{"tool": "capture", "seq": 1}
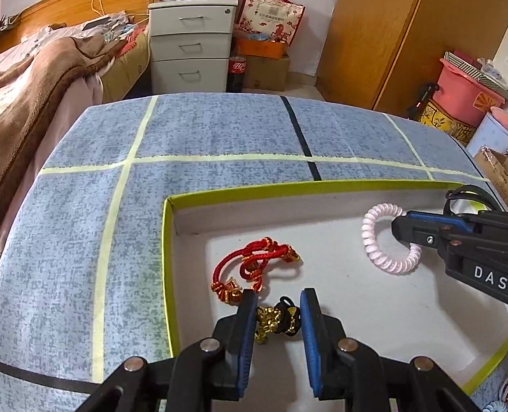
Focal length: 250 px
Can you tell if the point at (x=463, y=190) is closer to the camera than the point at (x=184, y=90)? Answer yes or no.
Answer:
Yes.
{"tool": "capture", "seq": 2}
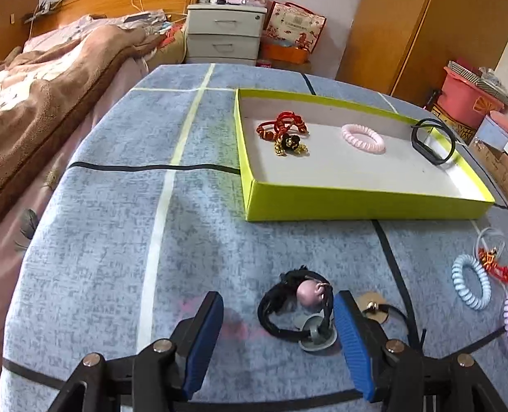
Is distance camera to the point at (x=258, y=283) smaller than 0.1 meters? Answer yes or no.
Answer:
No.
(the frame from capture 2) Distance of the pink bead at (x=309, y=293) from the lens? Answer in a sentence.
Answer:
In camera coordinates, the pink bead at (x=309, y=293) has a depth of 0.126 meters.
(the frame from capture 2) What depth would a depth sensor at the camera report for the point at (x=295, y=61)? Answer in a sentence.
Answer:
The distance between the camera and the point at (x=295, y=61) comes out to 1.417 meters.
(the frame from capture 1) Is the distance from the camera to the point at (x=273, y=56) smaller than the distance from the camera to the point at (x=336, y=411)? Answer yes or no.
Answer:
No.
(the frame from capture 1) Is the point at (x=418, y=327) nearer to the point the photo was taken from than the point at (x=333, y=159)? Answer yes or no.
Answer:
Yes.
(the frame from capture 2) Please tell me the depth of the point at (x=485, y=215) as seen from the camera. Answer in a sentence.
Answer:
The distance between the camera and the point at (x=485, y=215) comes out to 0.220 meters.
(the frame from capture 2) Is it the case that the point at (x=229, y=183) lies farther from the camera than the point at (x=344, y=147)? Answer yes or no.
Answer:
No.
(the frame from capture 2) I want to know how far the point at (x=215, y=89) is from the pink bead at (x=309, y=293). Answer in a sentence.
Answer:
From the point at (x=215, y=89) to the pink bead at (x=309, y=293) it is 0.281 meters.
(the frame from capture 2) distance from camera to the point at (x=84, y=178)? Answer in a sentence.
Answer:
The point at (x=84, y=178) is at a depth of 0.169 meters.
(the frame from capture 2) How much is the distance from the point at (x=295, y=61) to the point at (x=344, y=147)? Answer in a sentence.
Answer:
Taking depth into account, the point at (x=295, y=61) and the point at (x=344, y=147) are 1.471 meters apart.
